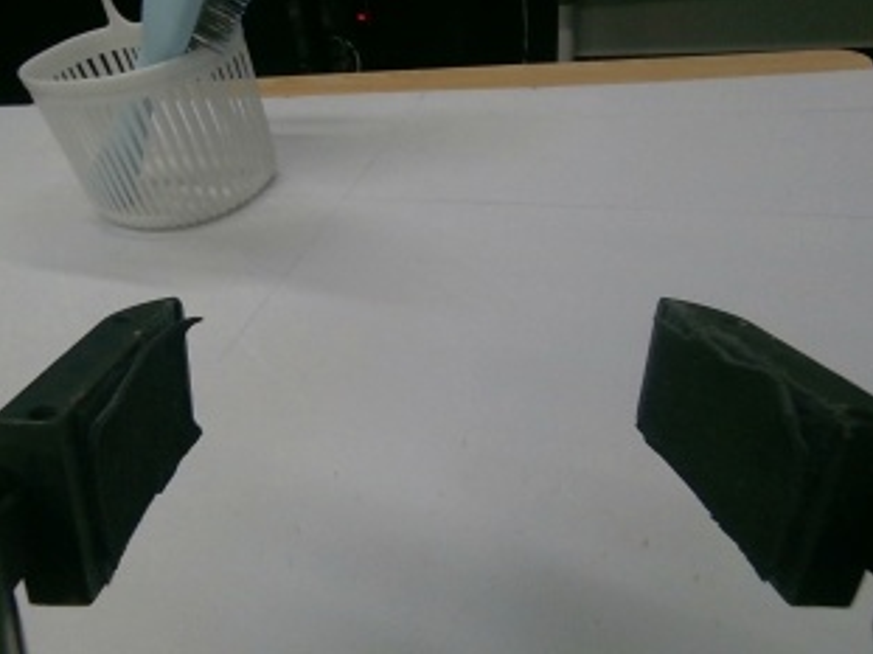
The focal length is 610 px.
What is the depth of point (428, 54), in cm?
188.5
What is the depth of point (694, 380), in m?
0.085
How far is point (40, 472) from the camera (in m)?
0.065
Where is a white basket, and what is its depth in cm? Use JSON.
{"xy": [158, 127], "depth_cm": 31.7}
